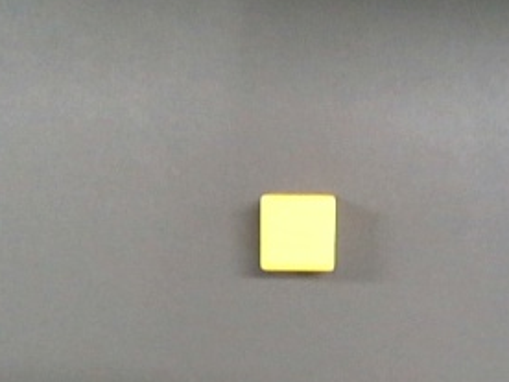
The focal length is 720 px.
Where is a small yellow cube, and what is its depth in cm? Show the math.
Location: (295, 218)
Endpoints: (298, 194), (298, 272)
Size in pixels = 272 - 194 = 78 px
True size ≈ 5.2 cm
Distance from the camera = focal length · true size / size in pixels = 720 · 5.2 / 78 = 48.0 cm
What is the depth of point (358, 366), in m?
0.538
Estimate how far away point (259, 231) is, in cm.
52.8
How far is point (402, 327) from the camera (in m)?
0.533
